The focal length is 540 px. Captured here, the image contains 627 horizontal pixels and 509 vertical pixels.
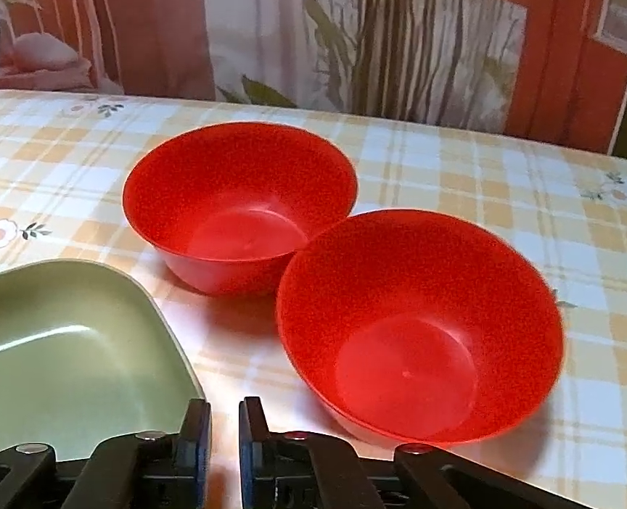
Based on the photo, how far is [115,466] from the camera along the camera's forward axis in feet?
0.256

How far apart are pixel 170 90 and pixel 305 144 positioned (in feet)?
1.007

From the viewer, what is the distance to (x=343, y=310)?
25.2 centimetres

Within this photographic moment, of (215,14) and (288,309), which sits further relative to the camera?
(215,14)

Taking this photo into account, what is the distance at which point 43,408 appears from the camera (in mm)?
199

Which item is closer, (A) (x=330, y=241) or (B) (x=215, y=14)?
(A) (x=330, y=241)

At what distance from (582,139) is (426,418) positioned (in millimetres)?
349

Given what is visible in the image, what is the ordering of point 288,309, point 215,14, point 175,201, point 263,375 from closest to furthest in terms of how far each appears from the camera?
point 288,309, point 263,375, point 175,201, point 215,14

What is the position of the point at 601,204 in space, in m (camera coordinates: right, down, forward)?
(0.212, -0.038, 0.356)

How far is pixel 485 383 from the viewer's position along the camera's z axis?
236mm

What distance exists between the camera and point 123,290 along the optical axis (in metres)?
0.219

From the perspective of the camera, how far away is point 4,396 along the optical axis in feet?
0.658

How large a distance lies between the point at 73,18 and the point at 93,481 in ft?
1.849

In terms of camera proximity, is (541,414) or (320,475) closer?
(320,475)

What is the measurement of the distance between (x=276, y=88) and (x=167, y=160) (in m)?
0.254

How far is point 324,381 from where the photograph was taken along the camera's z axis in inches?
9.24

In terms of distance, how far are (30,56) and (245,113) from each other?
31.3 cm

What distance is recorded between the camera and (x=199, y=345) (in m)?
0.258

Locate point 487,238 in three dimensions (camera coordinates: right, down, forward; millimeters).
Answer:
(81, -8, 243)

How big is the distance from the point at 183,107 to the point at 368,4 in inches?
7.25

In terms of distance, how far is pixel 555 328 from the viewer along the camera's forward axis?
0.208m

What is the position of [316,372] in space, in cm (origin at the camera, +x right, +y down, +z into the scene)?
(0.2, 5.0, 22.9)

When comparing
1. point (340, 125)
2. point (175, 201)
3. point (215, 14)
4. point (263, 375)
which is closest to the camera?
point (263, 375)
